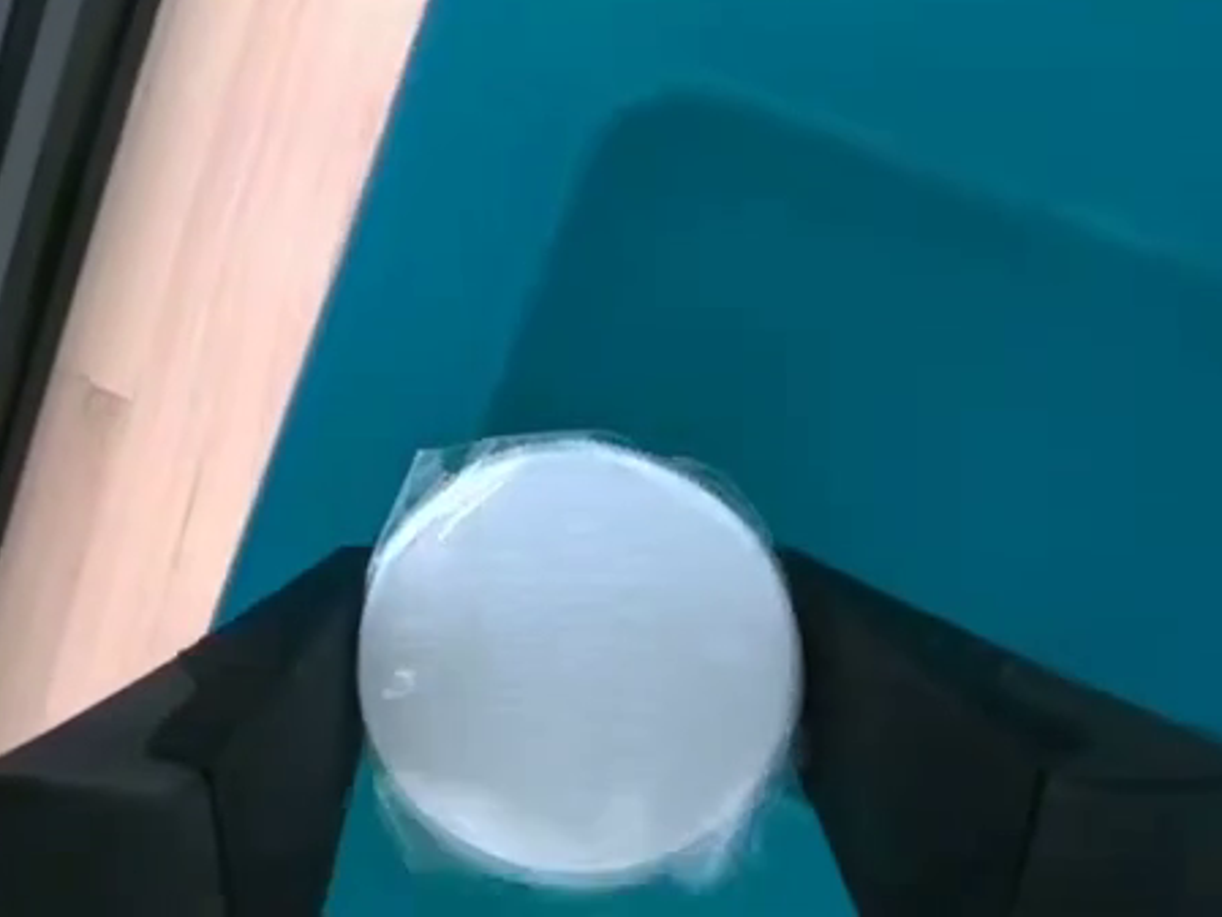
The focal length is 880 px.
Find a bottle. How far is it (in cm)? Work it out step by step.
Location: (583, 659)
Endpoints: (357, 662), (801, 662)
Apparent span = 801 - 357 = 444 px
True span ≈ 4.3 cm
Distance = focal length · true span / apparent span = 880 · 4.3 / 444 = 8.5 cm
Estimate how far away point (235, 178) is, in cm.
16.2
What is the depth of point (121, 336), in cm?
17.1
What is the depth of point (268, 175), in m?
0.161
